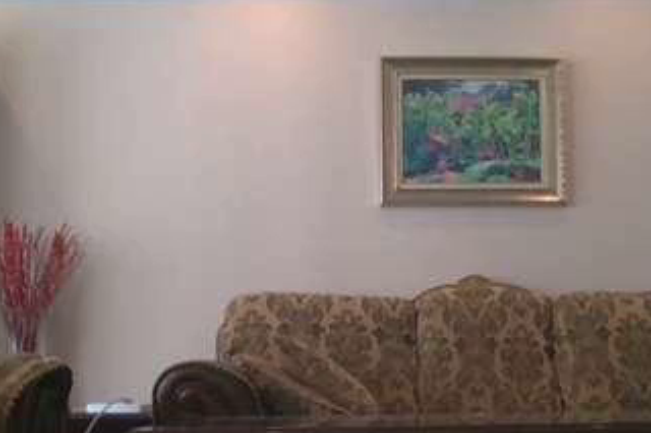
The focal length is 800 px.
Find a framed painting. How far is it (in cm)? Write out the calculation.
Pixel: (472, 122)
Opposite edges: (383, 131), (564, 131)
Span in the image = 564 − 383 = 181 px
True span ≈ 76.9 cm
Depth = focal length × true span / span in the image = 800 × 76.9 / 181 = 339.9 cm
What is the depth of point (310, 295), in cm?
308.5
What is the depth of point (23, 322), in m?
3.11
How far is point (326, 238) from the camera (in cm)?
335.3
